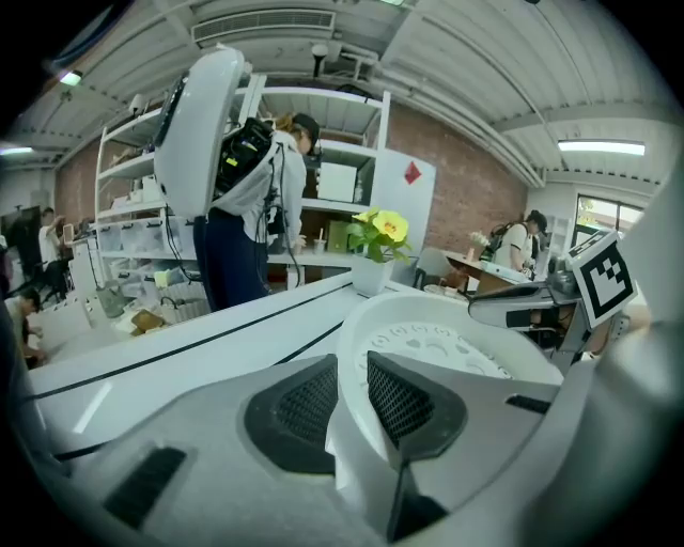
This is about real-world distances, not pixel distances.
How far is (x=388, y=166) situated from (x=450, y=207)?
141.9 cm

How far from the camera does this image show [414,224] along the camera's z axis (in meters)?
1.285

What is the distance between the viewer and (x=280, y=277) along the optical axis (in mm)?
1741

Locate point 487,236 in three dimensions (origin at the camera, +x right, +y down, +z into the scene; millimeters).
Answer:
(2423, -637, 2255)

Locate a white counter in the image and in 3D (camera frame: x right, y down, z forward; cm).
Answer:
(213, 331), at (-15.9, 6.9, 15.2)

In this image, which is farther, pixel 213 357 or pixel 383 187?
pixel 383 187

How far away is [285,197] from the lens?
0.636m

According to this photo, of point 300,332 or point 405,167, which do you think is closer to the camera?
point 300,332

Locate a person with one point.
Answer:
[251,213]

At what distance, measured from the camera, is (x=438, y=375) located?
2.75 inches

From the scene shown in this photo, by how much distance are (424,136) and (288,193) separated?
2.061 meters

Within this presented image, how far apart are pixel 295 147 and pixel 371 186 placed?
661 mm

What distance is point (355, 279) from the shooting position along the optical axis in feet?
0.994

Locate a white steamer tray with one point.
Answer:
(450, 347)

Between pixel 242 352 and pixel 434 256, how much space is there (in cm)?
159.9

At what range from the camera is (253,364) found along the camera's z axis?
0.127 meters

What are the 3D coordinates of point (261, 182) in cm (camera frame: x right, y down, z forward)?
(-29.8, -31.4, 47.3)

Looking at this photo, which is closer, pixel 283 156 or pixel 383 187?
pixel 283 156

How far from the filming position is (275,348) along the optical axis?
0.498 ft

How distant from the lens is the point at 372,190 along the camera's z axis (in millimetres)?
1077
